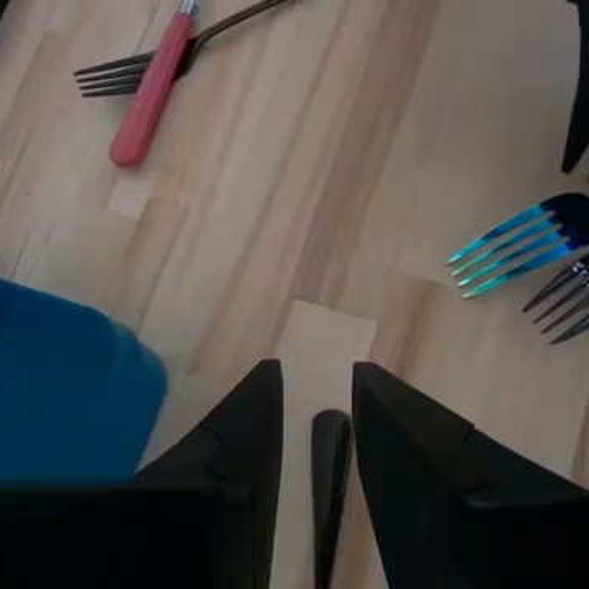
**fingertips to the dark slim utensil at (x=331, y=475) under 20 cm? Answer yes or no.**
Yes

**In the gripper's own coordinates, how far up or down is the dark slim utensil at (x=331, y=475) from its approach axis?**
9.6 cm down

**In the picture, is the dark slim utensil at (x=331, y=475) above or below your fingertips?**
Below

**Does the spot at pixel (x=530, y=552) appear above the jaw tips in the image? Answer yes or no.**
No

